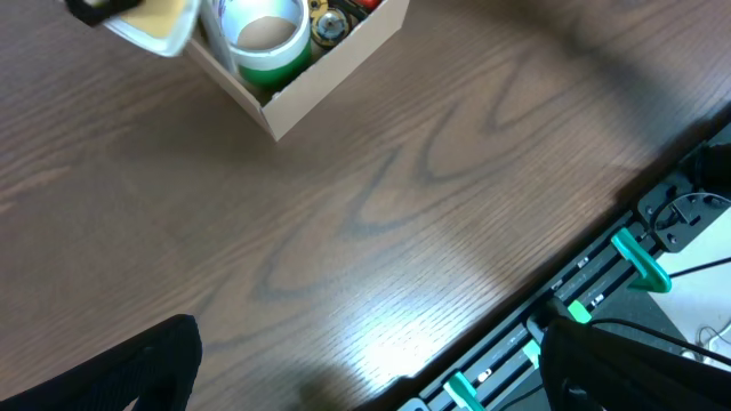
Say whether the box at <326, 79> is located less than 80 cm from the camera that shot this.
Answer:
Yes.
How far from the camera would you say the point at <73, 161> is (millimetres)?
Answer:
That's 371 mm.
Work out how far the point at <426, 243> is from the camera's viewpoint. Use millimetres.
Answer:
Roughly 393 mm from the viewpoint.
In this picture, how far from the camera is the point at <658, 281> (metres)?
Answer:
Its depth is about 0.374 m.
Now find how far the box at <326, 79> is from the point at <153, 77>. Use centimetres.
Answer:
About 18.7 cm.
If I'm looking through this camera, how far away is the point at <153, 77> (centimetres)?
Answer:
38.7 cm or so.
